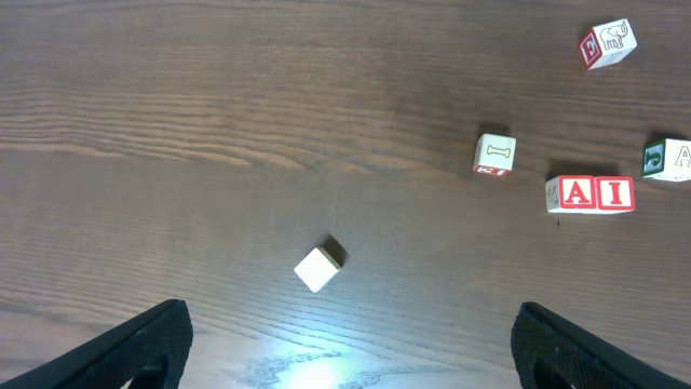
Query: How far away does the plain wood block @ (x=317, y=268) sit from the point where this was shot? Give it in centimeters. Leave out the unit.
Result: 32.8
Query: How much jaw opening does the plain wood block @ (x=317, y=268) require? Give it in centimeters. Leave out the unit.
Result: 3.3
